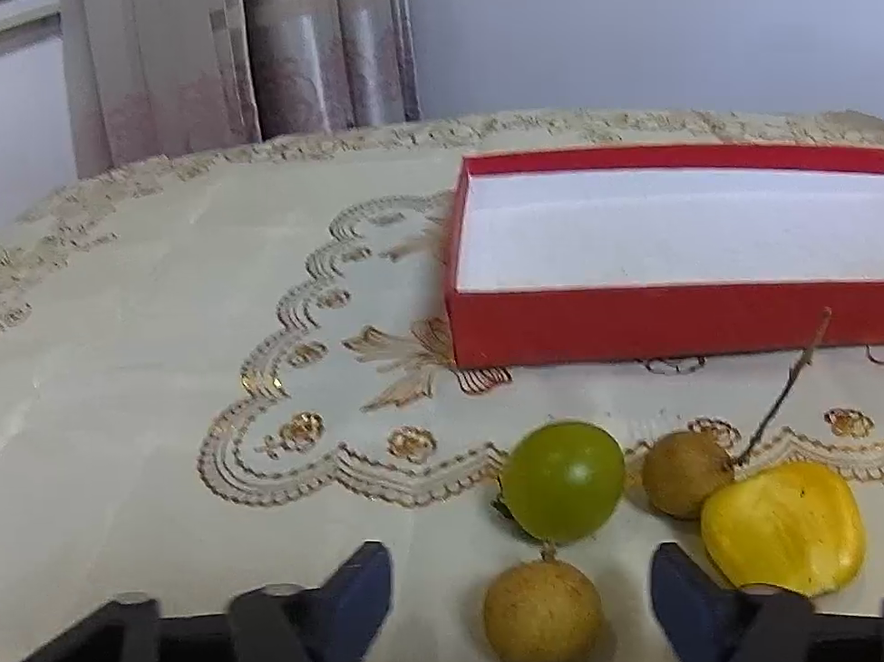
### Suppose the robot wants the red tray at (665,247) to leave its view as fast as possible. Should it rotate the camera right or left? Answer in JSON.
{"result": "left"}

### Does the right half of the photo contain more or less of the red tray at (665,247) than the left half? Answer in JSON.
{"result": "more"}

